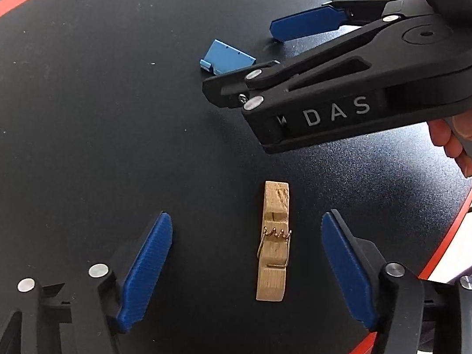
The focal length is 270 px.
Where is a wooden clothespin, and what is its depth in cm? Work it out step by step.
Position in the image: (274, 243)
Edge pixels: (260, 240), (290, 243)
Apparent size = √((290 − 260)² + (243 − 240)²) = 30 px
Physical size ≈ 1.4 cm
Distance from the camera = focal length × physical size ÷ apparent size = 270 × 1.4 ÷ 30 = 12.6 cm
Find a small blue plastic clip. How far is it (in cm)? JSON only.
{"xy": [224, 54], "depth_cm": 16.3}
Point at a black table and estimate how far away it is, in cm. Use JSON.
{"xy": [24, 115], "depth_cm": 14.2}
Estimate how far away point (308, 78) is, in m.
0.086
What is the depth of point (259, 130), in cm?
9.7
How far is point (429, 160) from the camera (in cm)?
16.0
